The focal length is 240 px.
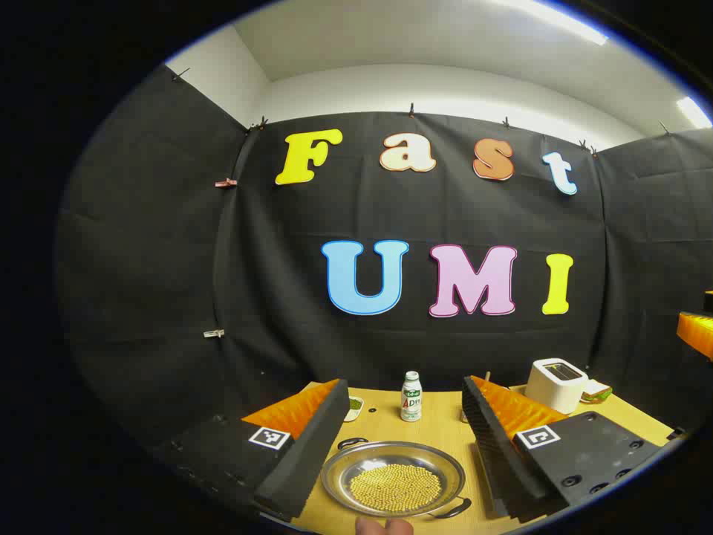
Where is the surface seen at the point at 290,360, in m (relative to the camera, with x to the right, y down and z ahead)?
(-0.299, 0.437, 0.921)

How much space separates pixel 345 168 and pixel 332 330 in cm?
77.7

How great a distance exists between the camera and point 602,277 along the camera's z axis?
0.694m

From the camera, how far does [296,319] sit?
93.3 centimetres

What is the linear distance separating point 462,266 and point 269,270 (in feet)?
2.565

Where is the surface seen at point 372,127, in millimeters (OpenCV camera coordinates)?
(41, -766, 967)

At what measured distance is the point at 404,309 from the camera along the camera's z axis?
2.908 ft

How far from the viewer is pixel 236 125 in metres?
0.951

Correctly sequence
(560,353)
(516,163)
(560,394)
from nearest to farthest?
(560,394)
(560,353)
(516,163)

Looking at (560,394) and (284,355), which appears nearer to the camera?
(560,394)

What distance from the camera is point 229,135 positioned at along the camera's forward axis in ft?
3.044

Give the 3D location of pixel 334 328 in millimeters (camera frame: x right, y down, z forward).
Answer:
(-93, 274, 917)

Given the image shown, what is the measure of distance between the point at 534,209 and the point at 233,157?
149.9cm

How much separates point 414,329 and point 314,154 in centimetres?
98.1

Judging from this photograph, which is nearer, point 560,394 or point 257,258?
point 560,394

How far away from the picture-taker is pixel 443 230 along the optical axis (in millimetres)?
881

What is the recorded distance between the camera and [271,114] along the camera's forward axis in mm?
1097

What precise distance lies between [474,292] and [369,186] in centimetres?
65.4

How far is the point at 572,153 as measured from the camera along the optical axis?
77.1cm

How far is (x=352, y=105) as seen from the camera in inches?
39.98

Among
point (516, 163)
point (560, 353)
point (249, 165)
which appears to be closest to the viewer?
point (560, 353)

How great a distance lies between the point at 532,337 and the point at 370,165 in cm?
110.0
